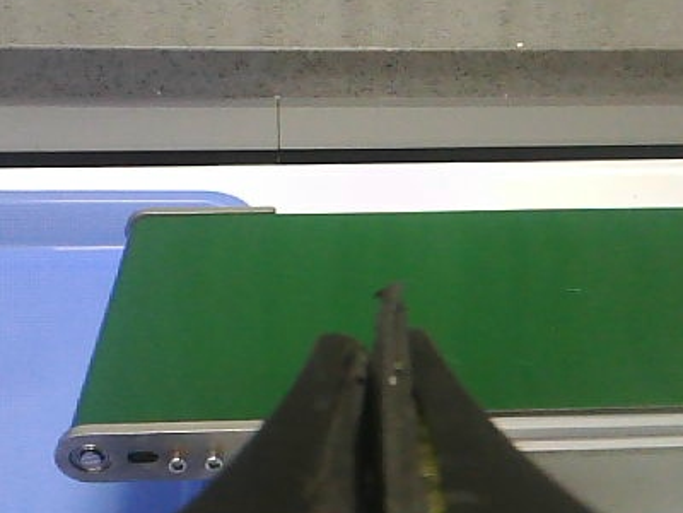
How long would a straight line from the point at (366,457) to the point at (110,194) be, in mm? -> 470 millimeters
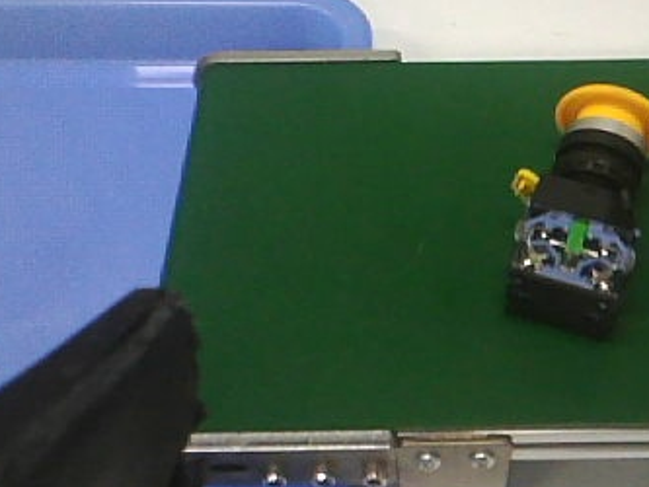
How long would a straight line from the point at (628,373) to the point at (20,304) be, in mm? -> 235 millimeters
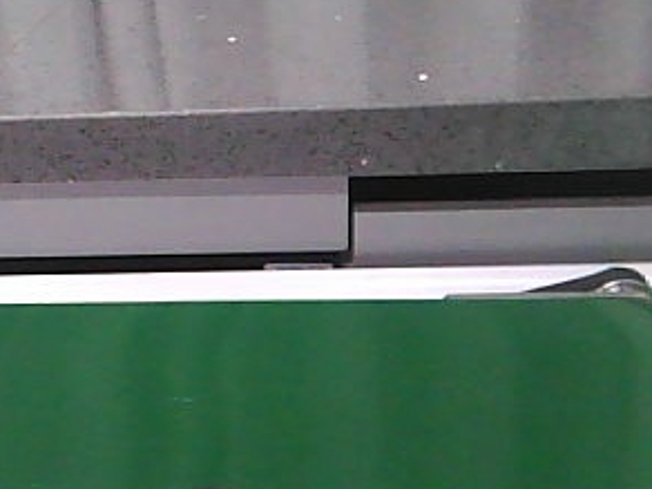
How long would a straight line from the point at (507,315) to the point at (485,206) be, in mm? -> 207 millimeters
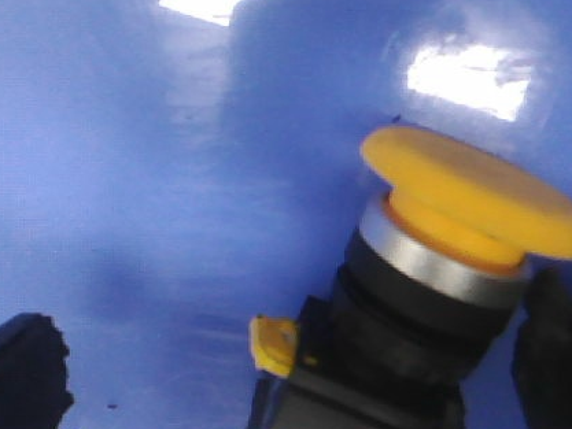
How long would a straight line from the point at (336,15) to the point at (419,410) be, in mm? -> 71 millimeters
